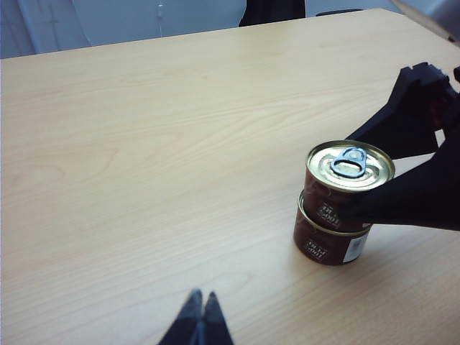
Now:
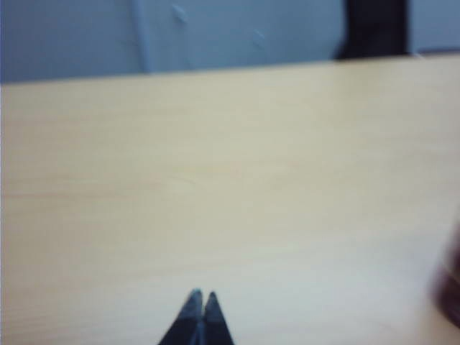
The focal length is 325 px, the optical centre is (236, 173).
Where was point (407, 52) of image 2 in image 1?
[305, 17]
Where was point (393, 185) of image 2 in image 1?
[270, 142]
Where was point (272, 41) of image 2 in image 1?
[175, 13]
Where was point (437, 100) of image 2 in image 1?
[317, 59]
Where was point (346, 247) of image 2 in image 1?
[220, 207]
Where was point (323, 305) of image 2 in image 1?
[192, 267]
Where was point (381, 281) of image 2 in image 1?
[250, 234]
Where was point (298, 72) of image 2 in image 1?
[188, 40]
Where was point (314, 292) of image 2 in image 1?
[184, 257]
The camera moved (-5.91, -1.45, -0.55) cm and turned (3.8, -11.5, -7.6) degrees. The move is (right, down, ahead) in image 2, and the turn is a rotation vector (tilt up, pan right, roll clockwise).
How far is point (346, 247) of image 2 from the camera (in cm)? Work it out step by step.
In image 1: (220, 207)
Lens distortion: small
With the camera's turn undone = (220, 207) rotated by (-3.8, 11.5, 7.6) degrees = (280, 231)
Disparity in x = 280 - 346 = -66 px
Pixels from centre = 280 - 236 = 44 px
Depth = (focal length * move right - pixels from centre * move ahead) / disparity = (325 * (-5.91) - 44 * (-0.55)) / (-66) = (-1920.75 - (-24.2)) / (-66) = -1896.55 / (-66) = 28.7 cm
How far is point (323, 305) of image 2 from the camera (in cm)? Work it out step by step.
In image 1: (192, 267)
Lens distortion: small
With the camera's turn undone = (192, 267) rotated by (-3.8, 11.5, 7.6) degrees = (244, 287)
Disparity in x = 244 - 323 = -79 px
Pixels from centre = 244 - 236 = 8 px
Depth = (focal length * move right - pixels from centre * move ahead) / disparity = (325 * (-5.91) - 8 * (-0.55)) / (-79) = (-1920.75 - (-4.4)) / (-79) = -1916.35 / (-79) = 24.3 cm
